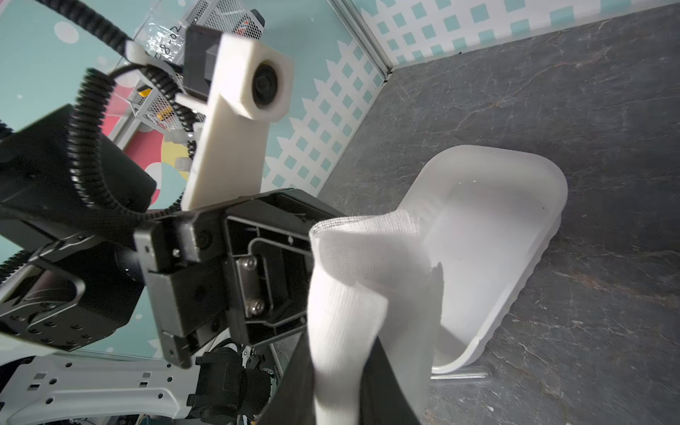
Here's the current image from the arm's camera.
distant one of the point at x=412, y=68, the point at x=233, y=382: the point at x=412, y=68
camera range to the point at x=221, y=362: 0.38 m
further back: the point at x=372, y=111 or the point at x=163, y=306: the point at x=372, y=111
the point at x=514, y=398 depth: 0.23 m
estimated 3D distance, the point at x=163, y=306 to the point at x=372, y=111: 0.65 m
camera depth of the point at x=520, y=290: 0.26 m
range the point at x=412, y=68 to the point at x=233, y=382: 0.73 m
